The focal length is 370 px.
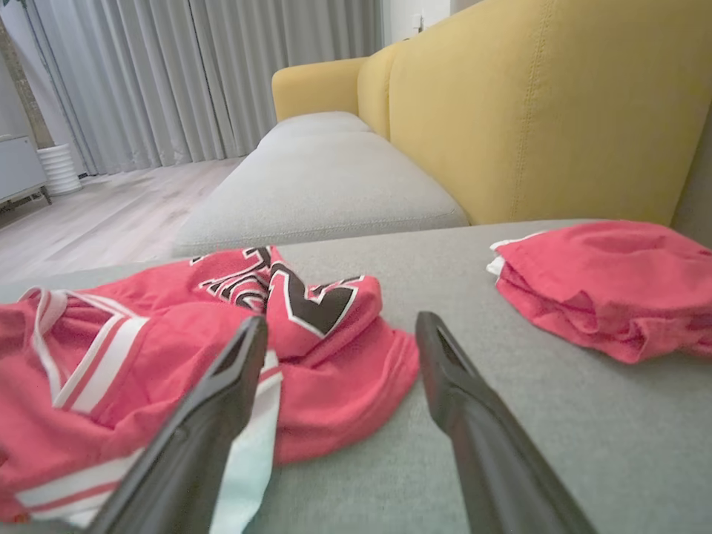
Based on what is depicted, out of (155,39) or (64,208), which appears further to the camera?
(155,39)

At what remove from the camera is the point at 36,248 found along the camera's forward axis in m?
1.754

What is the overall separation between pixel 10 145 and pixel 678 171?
3333 mm

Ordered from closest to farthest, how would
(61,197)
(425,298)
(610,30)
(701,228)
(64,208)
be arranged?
(425,298) < (610,30) < (701,228) < (64,208) < (61,197)

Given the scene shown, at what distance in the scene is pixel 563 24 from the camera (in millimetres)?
507

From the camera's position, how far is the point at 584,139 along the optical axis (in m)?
0.553

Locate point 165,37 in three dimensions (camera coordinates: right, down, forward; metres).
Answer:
(-1.659, -1.995, 3.196)

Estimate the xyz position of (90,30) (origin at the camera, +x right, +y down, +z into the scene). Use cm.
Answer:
(-229.5, -204.9, 310.7)

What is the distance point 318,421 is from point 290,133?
1.654 m

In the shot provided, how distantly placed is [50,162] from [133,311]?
11.340 ft

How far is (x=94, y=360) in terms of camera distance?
170 mm

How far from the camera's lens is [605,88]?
52.4 centimetres

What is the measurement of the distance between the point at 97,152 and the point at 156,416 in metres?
4.298

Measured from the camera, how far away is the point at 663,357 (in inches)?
9.36

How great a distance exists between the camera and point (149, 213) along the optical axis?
211.4 centimetres

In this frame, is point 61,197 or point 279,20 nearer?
point 61,197

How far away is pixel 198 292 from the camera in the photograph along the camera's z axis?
257 mm

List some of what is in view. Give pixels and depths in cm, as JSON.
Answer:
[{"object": "garment", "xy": [173, 371], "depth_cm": 17.5}, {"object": "red cloth", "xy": [632, 296], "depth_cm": 23.2}]
